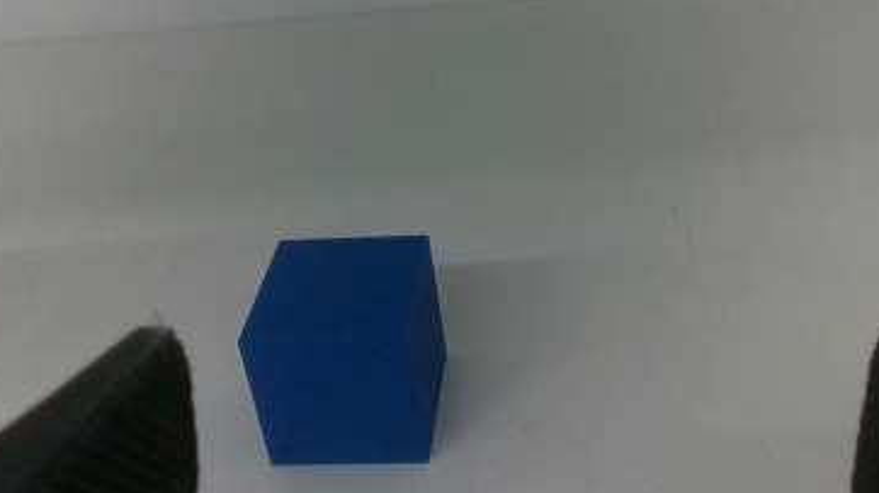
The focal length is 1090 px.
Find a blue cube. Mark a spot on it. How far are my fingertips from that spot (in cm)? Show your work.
Where the fingertips would meet: pixel (520, 420), depth ≈ 11.9 cm
Blue cube: pixel (341, 346), depth ≈ 30.8 cm
Forward = object depth − fingertip depth = 30.8 − 11.9 = 18.9 cm
Right of the fingertips ≈ -3.9 cm
Down from the fingertips ≈ 3.0 cm
Distance = √(forward² + right² + down²) = √(18.9² + (-3.9)² + 3.0²) = 19.5 cm
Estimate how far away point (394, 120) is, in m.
0.53
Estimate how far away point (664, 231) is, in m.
0.43
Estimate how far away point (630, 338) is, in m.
0.37
